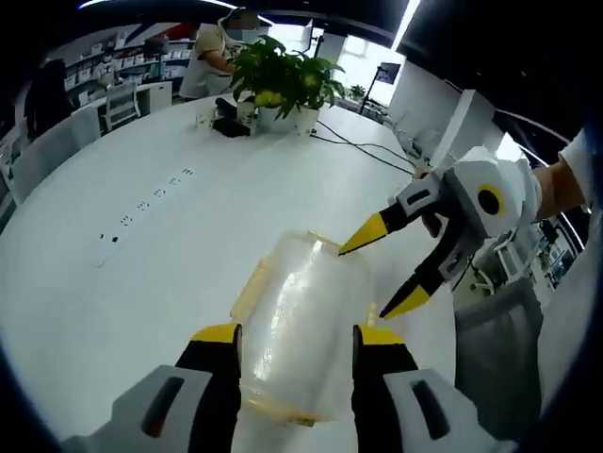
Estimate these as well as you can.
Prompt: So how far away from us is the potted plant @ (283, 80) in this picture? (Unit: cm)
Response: 43.3

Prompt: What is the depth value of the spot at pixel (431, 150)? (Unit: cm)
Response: 388.6

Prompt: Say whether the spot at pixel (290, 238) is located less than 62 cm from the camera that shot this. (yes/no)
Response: Yes

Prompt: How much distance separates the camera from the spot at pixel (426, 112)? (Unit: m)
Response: 3.357

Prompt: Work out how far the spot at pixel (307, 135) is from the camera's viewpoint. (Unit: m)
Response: 0.598

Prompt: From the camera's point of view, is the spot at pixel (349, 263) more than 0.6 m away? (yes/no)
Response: No

